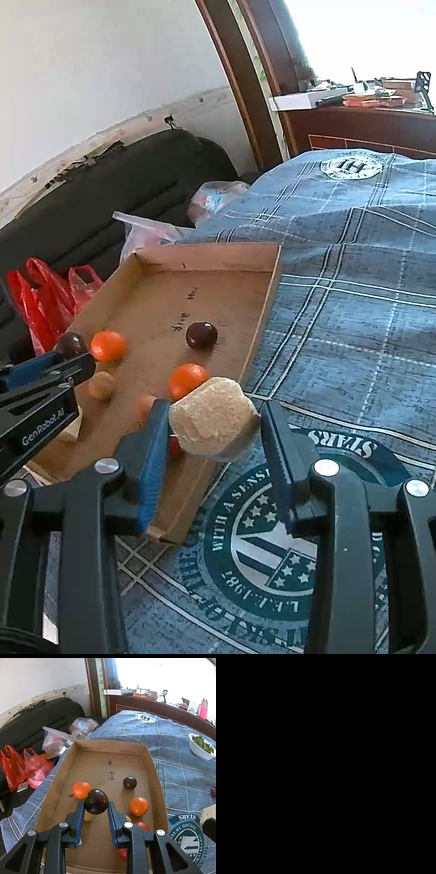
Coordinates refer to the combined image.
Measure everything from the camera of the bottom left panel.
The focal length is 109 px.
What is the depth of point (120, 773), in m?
0.25
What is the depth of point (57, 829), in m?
0.07
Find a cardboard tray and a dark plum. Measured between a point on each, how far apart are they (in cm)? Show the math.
Cardboard tray: at (153, 770), depth ~ 21.5 cm
Dark plum: at (96, 802), depth ~ 10.9 cm
Offset in the image plane ~ 13.3 cm
Depth offset = 21.5 - 10.9 = 10.6 cm
Straight-line distance = sqrt(offset in the image plane**2 + depth offset**2) = sqrt(13.3**2 + 10.6**2) = 17.0 cm
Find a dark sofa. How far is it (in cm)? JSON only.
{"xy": [30, 731], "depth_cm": 78.9}
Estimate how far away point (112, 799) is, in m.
0.21
